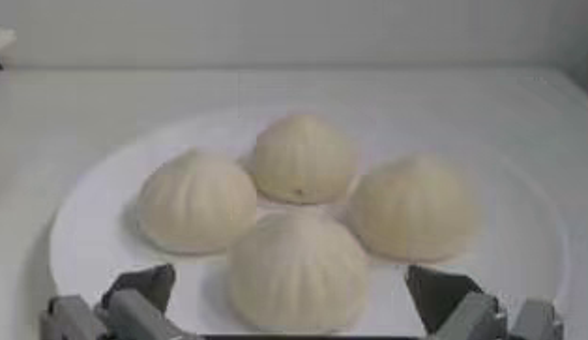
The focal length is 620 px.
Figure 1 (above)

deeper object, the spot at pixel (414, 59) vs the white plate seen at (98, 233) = spot at pixel (414, 59)
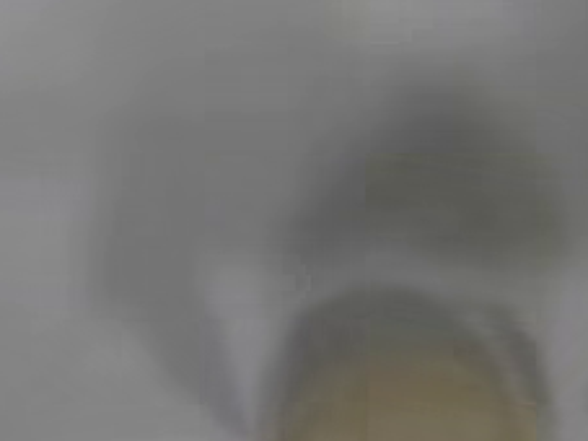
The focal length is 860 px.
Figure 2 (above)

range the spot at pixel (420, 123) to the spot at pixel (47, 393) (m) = 0.133
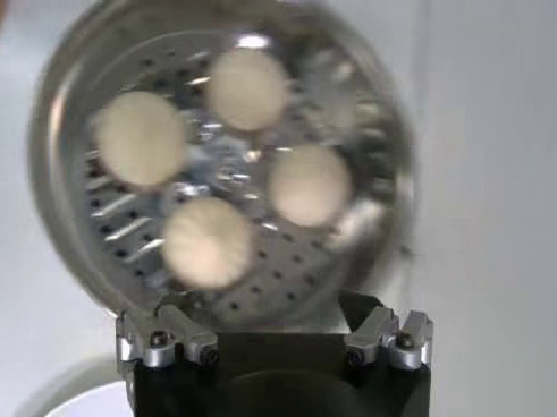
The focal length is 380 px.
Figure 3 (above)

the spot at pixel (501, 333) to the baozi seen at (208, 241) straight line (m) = 0.524
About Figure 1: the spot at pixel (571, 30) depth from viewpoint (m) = 0.694
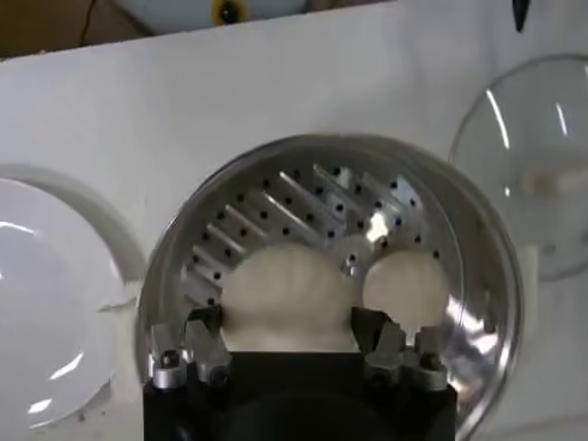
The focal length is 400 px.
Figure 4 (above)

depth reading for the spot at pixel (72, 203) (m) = 0.448
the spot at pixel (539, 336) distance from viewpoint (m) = 0.580
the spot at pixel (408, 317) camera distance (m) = 0.336
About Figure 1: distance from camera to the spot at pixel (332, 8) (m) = 0.666
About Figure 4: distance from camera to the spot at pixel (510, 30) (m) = 0.504
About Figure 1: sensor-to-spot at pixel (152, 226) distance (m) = 0.383
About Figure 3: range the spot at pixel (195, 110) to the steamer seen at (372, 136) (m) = 0.163
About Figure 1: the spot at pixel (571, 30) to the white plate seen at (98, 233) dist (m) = 0.561
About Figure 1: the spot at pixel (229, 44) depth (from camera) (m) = 0.680
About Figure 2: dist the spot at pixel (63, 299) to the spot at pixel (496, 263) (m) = 0.127
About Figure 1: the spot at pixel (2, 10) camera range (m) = 0.646
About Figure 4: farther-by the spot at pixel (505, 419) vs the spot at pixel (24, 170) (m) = 0.161
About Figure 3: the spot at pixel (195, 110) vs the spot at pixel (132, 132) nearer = spot at pixel (132, 132)
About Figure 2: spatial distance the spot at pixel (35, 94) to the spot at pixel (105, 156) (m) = 0.025
